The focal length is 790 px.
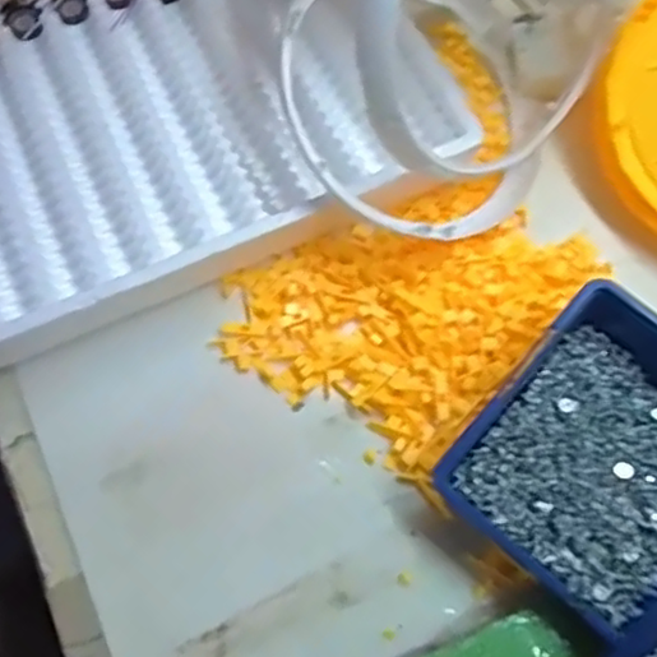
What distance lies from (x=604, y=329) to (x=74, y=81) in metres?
0.354

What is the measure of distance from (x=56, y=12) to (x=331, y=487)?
0.353 m

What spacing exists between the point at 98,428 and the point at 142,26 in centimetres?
26.4

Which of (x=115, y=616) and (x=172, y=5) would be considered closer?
(x=115, y=616)

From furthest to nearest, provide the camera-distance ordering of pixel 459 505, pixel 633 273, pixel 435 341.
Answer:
pixel 633 273 → pixel 435 341 → pixel 459 505

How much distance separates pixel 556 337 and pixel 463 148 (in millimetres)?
122

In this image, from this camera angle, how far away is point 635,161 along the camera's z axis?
48.0 centimetres

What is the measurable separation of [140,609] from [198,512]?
5.7 centimetres

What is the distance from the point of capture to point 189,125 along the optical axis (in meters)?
0.490

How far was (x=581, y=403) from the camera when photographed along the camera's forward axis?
428 millimetres

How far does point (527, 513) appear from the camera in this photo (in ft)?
1.364

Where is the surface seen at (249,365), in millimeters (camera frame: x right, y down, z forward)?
(-46, 21, 455)

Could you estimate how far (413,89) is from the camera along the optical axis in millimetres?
491

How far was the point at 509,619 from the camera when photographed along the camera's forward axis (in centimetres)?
41.7

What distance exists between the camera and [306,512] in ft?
1.441

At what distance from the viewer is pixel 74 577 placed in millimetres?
416

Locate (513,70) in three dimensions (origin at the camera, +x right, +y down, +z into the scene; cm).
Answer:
(12.0, -16.9, 52.2)

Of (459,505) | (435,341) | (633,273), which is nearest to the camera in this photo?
(459,505)

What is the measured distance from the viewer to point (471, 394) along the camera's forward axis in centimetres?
45.0

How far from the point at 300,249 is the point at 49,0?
0.239 meters

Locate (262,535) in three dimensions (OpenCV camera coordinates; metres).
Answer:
(-0.037, 0.112, 0.434)

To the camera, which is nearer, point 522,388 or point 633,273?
point 522,388

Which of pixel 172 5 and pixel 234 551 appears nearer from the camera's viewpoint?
pixel 234 551
